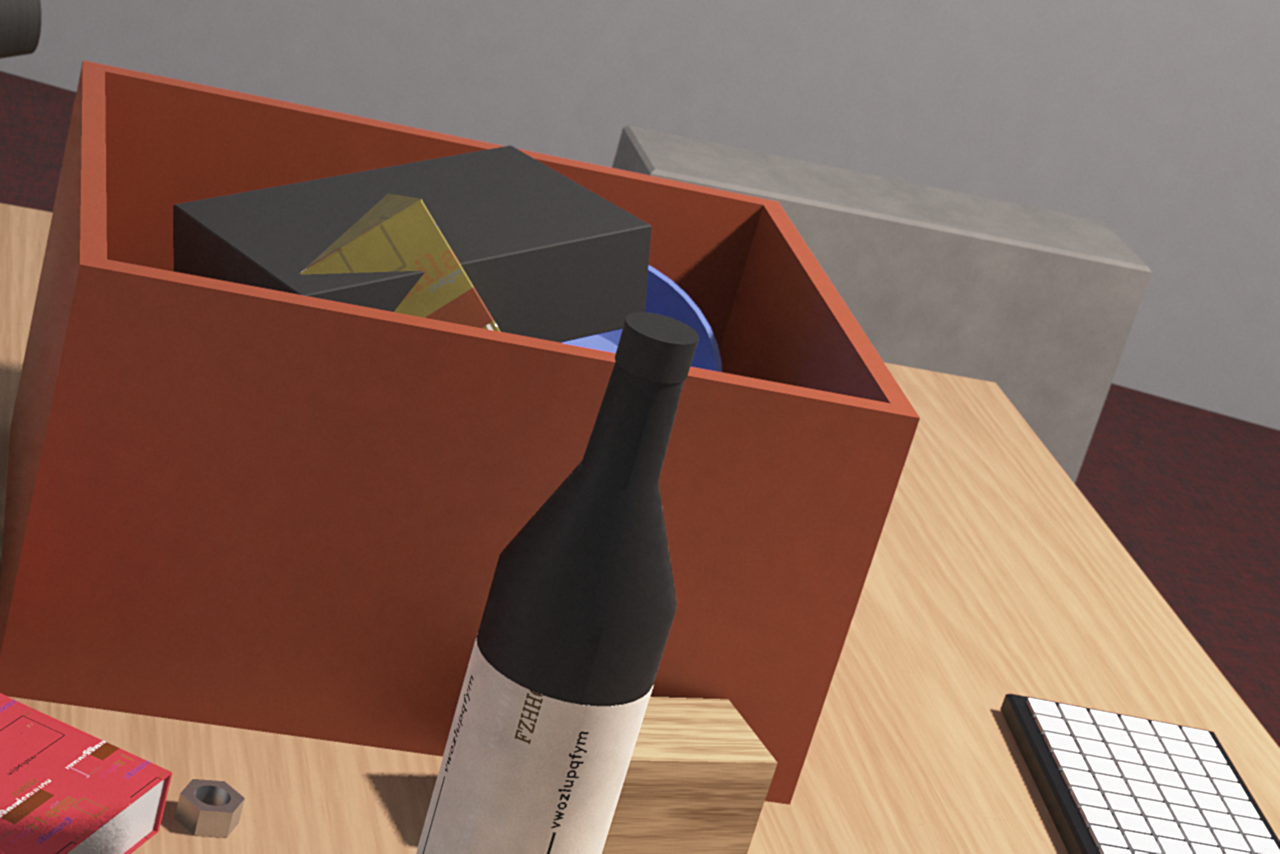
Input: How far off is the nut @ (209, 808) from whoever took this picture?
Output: 1.19 m
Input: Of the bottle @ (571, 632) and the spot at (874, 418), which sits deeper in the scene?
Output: the spot at (874, 418)
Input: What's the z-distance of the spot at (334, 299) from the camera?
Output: 1.26 m
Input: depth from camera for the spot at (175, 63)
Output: 4.58 m
